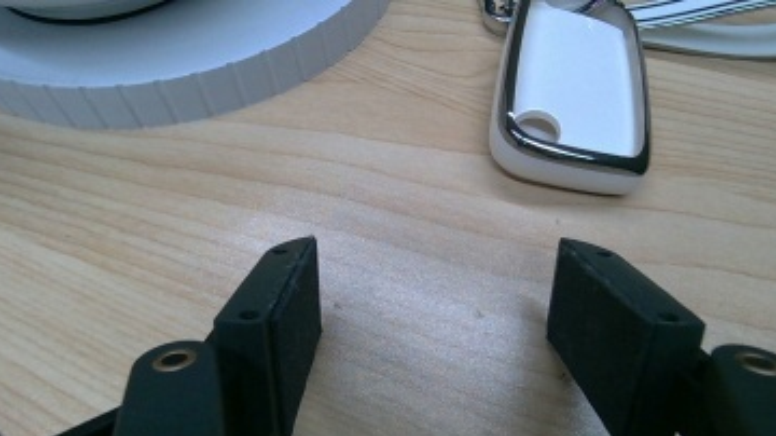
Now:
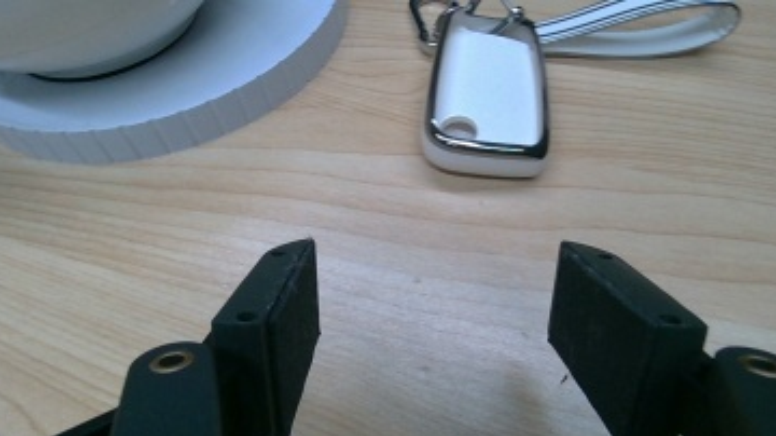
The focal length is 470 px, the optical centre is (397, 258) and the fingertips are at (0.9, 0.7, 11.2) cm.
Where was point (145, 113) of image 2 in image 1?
[150, 71]
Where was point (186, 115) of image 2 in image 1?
[201, 78]
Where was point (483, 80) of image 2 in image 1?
[568, 70]
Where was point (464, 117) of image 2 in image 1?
[544, 113]
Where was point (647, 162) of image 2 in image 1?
[759, 189]
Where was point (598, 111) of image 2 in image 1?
[697, 119]
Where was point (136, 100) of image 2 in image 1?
[140, 54]
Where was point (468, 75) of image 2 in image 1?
[549, 61]
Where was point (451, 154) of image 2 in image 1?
[527, 158]
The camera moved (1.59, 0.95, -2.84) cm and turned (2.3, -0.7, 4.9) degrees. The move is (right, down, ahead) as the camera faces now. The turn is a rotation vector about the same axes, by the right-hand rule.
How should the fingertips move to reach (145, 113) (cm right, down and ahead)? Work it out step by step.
Same point in image 1: (150, 71)
Lens distortion: small
Without the rotation = (150, 71) rotated by (-2.3, 0.7, -4.9) degrees = (147, 115)
Shift in x = 147 - 145 = 2 px, too small to triangulate
Depth ≈ 16.2 cm
Right of the camera = (x - centre x) × depth / focal length = (145 - 397) × 16.2 / 470 = -8.7 cm
Down from the camera = (y - centre y) × depth / focal length = (113 - 258) × 16.2 / 470 = -5.0 cm
From the fingertips = (right, down, depth) - fingertips = (-8.7, -5.0, 16.2) - (0.9, 0.7, 11.2) = (-9.6, -5.7, 5.0) cm
Between the fingers? no
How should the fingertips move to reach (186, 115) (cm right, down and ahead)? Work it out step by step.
Same point in image 1: (201, 78)
Lens distortion: small
Without the rotation = (201, 78) rotated by (-2.3, 0.7, -4.9) degrees = (197, 117)
Shift in x = 197 - 186 = 11 px
Pixels from centre = 197 - 397 = -200 px
Depth = (focal length × move right - pixels from centre × move ahead) / shift = (470 × 1.59 - (-200) × (-2.84)) / 11 = (747.3 - 568) / 11 = 179.3 / 11 = 16.3 cm
Right of the camera = (x - centre x) × depth / focal length = (186 - 397) × 16.3 / 470 = -7.3 cm
Down from the camera = (y - centre y) × depth / focal length = (115 - 258) × 16.3 / 470 = -5.0 cm
From the fingertips = (right, down, depth) - fingertips = (-7.3, -5.0, 16.3) - (0.9, 0.7, 11.2) = (-8.2, -5.7, 5.1) cm
Between the fingers? no
